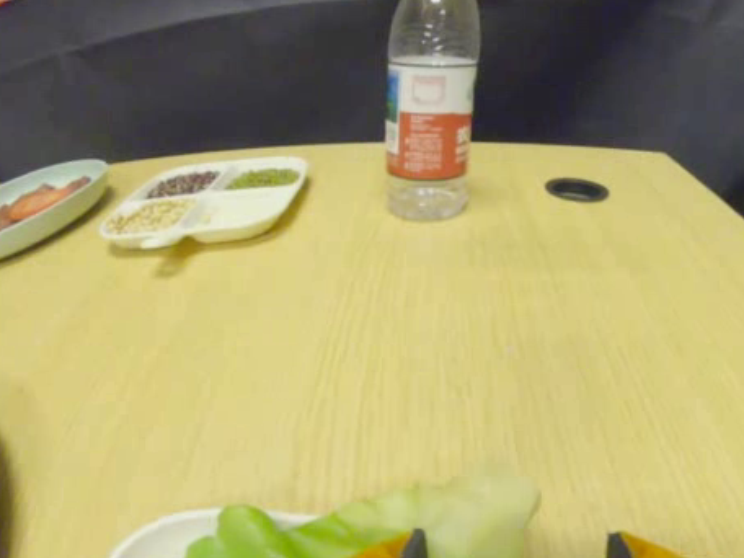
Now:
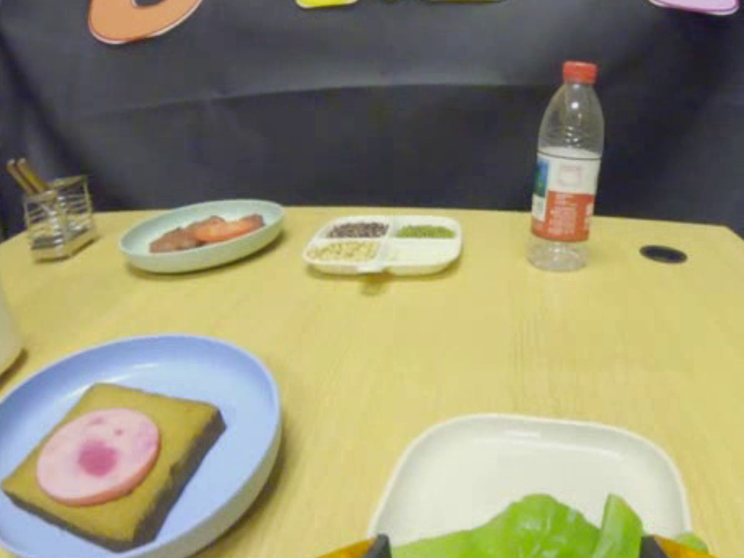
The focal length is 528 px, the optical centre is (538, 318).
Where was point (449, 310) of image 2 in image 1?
[259, 287]
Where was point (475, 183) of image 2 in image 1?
[349, 110]
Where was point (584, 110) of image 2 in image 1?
[450, 4]
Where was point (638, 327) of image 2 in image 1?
[520, 303]
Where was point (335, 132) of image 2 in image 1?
[192, 70]
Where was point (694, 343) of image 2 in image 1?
[604, 329]
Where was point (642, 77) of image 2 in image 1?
out of view
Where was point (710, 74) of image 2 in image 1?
out of view
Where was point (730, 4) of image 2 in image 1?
out of view
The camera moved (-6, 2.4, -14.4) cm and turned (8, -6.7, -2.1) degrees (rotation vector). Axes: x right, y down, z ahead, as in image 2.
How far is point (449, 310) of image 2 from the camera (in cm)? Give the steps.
Match in image 1: (259, 287)
Lens distortion: too large to triangulate
Depth ~ 44.3 cm
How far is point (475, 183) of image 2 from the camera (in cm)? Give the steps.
Match in image 1: (349, 110)
Lens distortion: too large to triangulate
Depth ~ 83.2 cm
